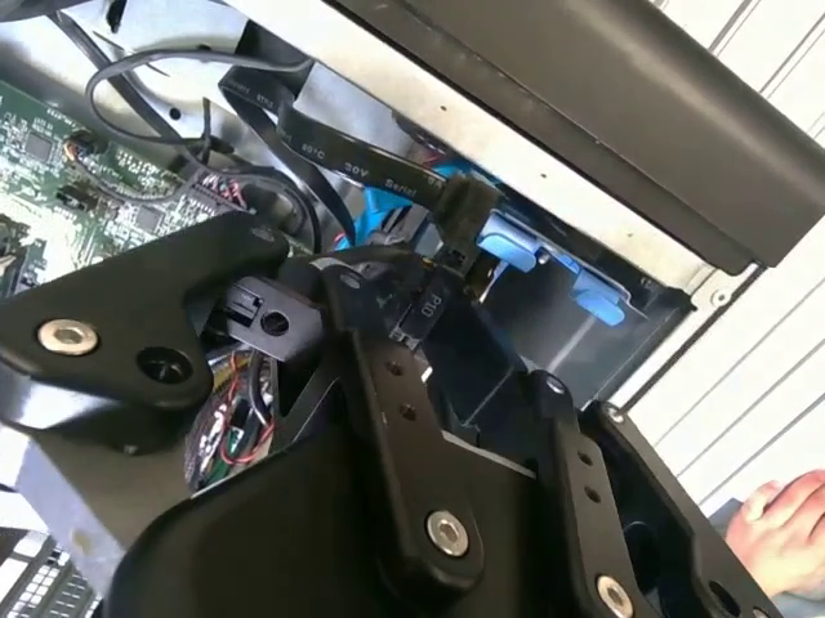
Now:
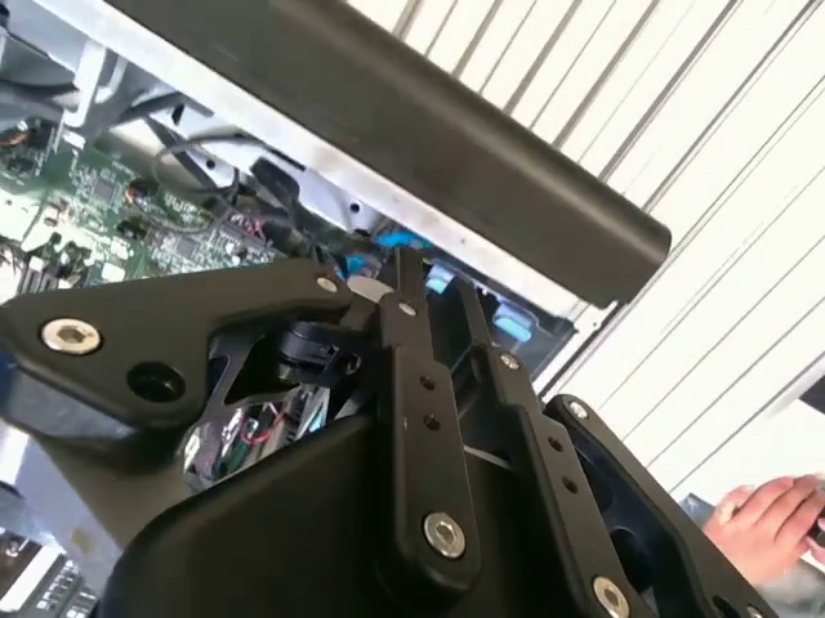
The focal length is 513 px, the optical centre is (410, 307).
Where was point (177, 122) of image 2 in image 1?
[115, 27]
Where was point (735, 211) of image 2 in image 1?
hidden
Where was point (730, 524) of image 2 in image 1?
[759, 521]
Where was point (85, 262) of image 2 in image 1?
[22, 240]
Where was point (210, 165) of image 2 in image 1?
[174, 115]
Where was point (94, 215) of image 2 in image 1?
[28, 180]
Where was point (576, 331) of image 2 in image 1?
[694, 308]
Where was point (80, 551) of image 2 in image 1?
on the gripper
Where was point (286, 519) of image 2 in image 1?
on the gripper
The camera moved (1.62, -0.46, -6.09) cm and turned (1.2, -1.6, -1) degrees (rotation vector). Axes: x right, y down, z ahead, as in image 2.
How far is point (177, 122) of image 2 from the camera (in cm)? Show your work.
Match in image 1: (115, 27)
Lens distortion: small
With the camera's turn undone = (115, 27) rotated by (-1.2, 1.6, 1) degrees = (142, 40)
Disparity in y = 40 - 122 = -82 px
Pixels from centre = 40 - 307 = -267 px
Depth = (focal length · move down - pixels from centre · move ahead) / disparity = (513 · (-0.46) - (-267) · (-6.09)) / (-82) = (-235.98 - 1626.03) / (-82) = -1862.01 / (-82) = 22.7 cm
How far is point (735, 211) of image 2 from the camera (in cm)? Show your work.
Match in image 1: hidden, so can't triangulate
Depth by eye ≈ 34.3 cm
